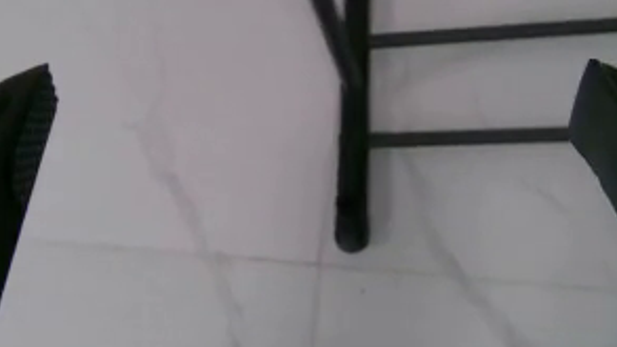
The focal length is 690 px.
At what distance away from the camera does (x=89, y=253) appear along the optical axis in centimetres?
90.5

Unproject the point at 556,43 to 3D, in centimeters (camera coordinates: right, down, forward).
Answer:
(30.8, -16.4, 86.5)

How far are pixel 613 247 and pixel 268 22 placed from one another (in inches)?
20.60

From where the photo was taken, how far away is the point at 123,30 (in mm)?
1020

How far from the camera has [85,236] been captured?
915 millimetres

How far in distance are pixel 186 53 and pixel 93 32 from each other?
169mm

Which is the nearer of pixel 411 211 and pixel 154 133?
pixel 411 211

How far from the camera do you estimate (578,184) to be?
0.804 meters

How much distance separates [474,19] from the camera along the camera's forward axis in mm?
901

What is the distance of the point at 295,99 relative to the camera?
0.916 metres

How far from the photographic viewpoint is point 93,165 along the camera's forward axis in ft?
3.119

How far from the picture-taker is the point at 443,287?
80.0cm

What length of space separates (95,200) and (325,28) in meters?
0.420

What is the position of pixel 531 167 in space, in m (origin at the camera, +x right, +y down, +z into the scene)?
(0.259, -0.009, 0.824)

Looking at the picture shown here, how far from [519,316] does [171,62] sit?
1.862 ft

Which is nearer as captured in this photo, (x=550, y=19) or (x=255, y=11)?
(x=550, y=19)

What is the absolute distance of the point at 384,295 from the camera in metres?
0.810

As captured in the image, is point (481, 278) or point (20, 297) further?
point (20, 297)

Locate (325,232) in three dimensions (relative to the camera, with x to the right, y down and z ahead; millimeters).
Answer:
(19, 70, 848)

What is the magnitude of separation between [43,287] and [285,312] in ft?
1.086

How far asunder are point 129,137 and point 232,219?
203 mm
